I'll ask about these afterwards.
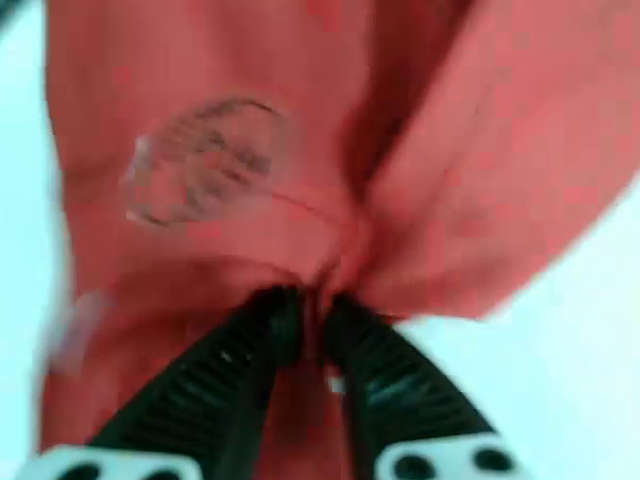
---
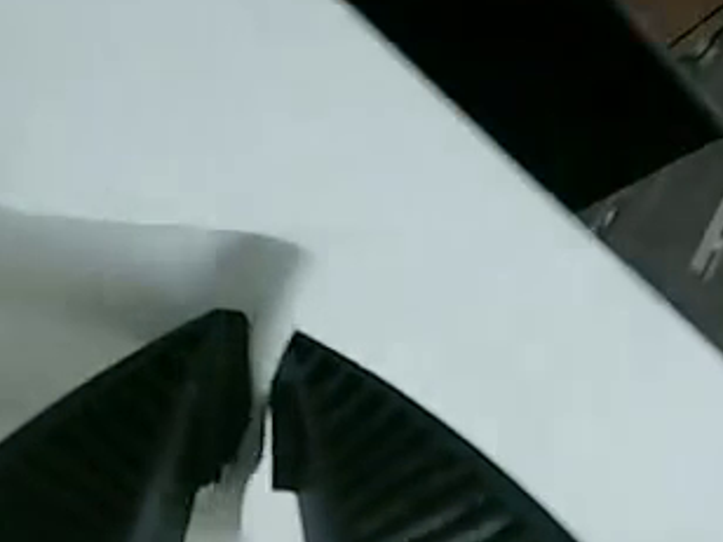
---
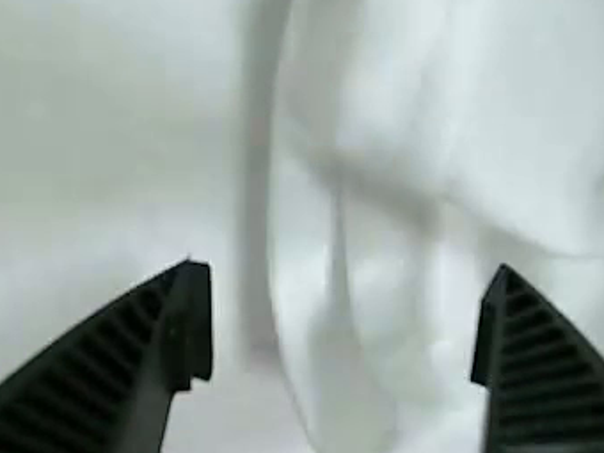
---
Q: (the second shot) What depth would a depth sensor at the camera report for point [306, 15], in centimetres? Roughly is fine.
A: Estimated at 41 centimeters.
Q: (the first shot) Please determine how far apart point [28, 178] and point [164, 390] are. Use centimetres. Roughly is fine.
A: I'd say 12 centimeters.
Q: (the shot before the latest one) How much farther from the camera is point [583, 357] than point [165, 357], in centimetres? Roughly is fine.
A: Point [583, 357] is farther by 29 centimeters.
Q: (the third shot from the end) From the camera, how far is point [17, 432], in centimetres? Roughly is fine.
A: 16 centimeters, roughly.
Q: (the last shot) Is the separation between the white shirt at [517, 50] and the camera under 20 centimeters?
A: yes
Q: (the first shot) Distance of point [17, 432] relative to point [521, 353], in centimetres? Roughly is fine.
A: About 16 centimeters.
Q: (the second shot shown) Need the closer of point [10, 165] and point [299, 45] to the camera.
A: Point [10, 165], I think.
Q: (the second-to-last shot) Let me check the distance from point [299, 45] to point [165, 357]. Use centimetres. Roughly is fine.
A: Around 29 centimeters, point to point.
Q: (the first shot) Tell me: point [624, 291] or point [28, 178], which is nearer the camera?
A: Point [624, 291] is in front.
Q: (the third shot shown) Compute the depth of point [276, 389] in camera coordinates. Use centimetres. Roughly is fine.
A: Its depth is about 16 centimeters.
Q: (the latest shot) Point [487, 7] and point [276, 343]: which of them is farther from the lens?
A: Point [276, 343] sits farther back.
